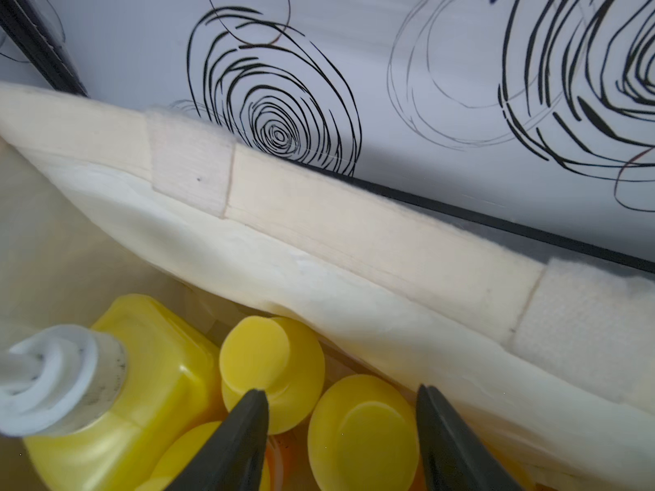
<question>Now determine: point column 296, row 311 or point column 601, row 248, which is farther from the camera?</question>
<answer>My answer is point column 601, row 248.</answer>
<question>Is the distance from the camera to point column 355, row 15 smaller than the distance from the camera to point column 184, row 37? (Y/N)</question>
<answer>Y</answer>
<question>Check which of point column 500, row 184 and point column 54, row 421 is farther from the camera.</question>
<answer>That's point column 500, row 184.</answer>
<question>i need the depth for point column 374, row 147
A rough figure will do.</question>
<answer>Roughly 44 centimetres from the viewpoint.</answer>
